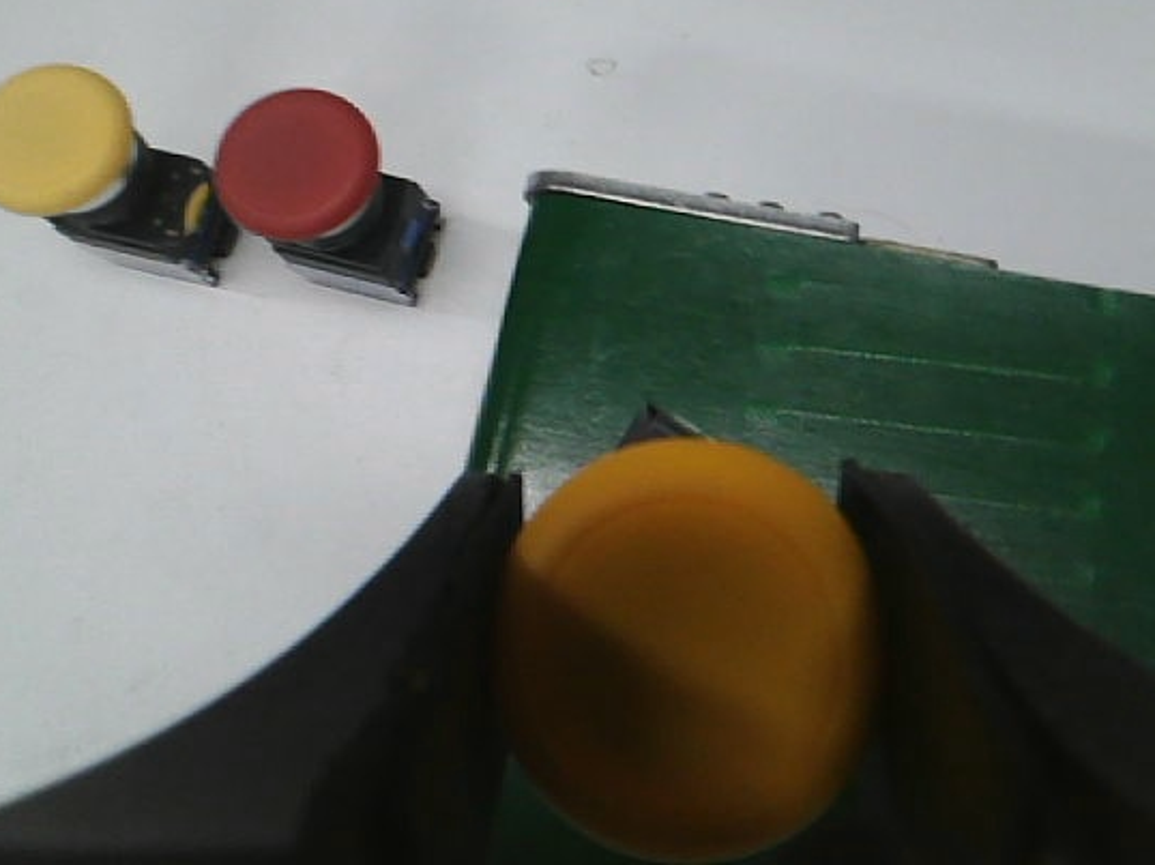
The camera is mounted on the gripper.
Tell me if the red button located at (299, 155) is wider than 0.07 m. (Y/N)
N
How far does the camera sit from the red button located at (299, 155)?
It's 24.6 cm away.
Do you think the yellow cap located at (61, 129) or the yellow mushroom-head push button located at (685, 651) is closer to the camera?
Going with the yellow mushroom-head push button.
